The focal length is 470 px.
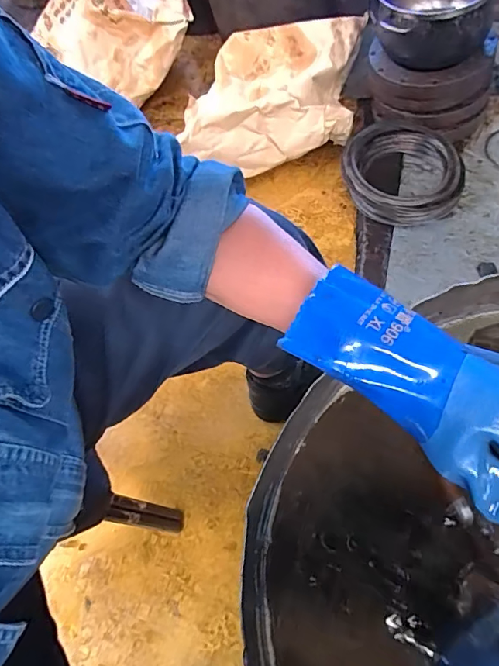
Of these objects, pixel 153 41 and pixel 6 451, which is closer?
pixel 6 451

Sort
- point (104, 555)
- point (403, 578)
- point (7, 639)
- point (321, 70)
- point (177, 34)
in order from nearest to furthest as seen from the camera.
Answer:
point (7, 639) < point (403, 578) < point (104, 555) < point (321, 70) < point (177, 34)

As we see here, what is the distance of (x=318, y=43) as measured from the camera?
0.965 meters

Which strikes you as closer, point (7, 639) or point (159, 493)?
point (7, 639)

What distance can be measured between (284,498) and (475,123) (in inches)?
33.18

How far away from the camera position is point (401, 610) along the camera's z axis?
40.1cm

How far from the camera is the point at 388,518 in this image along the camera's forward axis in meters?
0.442

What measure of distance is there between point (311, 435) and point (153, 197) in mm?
288

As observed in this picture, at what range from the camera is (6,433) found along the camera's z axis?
0.262 m

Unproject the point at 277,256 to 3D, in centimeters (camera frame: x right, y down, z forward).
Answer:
(2.3, -5.6, 34.4)

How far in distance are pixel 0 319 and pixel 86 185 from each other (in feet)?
0.302

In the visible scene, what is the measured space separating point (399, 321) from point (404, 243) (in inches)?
24.35

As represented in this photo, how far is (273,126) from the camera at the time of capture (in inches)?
37.00

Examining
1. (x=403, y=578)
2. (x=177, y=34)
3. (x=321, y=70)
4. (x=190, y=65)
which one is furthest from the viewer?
(x=190, y=65)

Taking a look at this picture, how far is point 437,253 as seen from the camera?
0.844 metres

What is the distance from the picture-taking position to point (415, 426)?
0.298 metres

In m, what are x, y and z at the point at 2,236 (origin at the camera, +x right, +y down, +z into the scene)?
(-0.127, -0.050, 0.257)

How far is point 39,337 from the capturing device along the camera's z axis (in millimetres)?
312

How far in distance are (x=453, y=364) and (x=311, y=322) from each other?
0.093 m

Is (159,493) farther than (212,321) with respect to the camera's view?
Yes

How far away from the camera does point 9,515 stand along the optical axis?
0.250 metres

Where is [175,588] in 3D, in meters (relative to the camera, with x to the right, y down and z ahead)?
(-0.107, 0.388, 0.722)

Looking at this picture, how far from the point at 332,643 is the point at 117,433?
52.7 centimetres
